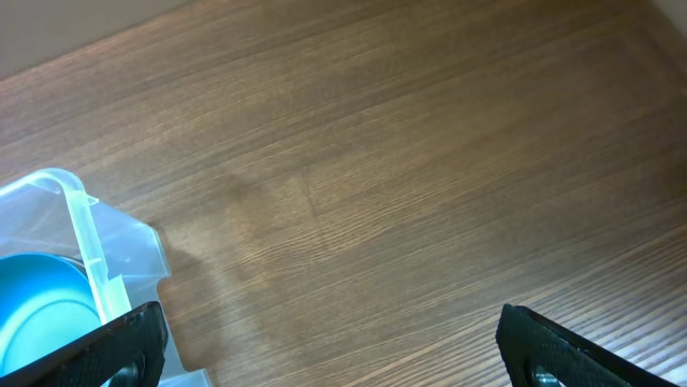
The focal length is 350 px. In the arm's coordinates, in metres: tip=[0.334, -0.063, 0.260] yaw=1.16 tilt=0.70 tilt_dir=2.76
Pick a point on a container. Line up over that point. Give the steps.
Container: pixel (58, 221)
Where the gripper would land: (348, 297)
Offset right in the picture: about -0.262 m
Offset up in the picture: about 0.065 m
Picture right, in the arm's axes = (cos(yaw), sin(yaw)) = (cos(1.16), sin(1.16)) = (0.399, 0.917)
Picture up, in the arm's axes = (-sin(yaw), cos(yaw)) = (-0.917, 0.399)
Move = offset right * picture right + offset up * picture up = -0.262 * (0.399, 0.917) + 0.065 * (-0.917, 0.399) = (-0.164, -0.214) m
New position = tip + move = (0.334, -0.063) + (-0.164, -0.214) = (0.170, -0.277) m
Distance to move = sqrt((-0.164)^2 + (-0.214)^2) = 0.270 m
Lined up before the move (within 0.02 m)? 0.270 >= 0.02, so no
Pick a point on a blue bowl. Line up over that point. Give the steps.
Blue bowl: pixel (48, 315)
Where the gripper would land: (348, 297)
Offset right in the picture: about -0.294 m
Offset up in the picture: about -0.019 m
Picture right, in the arm's axes = (cos(yaw), sin(yaw)) = (cos(1.16), sin(1.16)) = (0.399, 0.917)
Picture up, in the arm's axes = (-sin(yaw), cos(yaw)) = (-0.917, 0.399)
Move = offset right * picture right + offset up * picture up = -0.294 * (0.399, 0.917) + (-0.019) * (-0.917, 0.399) = (-0.100, -0.277) m
New position = tip + move = (0.334, -0.063) + (-0.100, -0.277) = (0.234, -0.340) m
Distance to move = sqrt((-0.100)^2 + (-0.277)^2) = 0.294 m
Lined up before the move (within 0.02 m)? 0.294 >= 0.02, so no
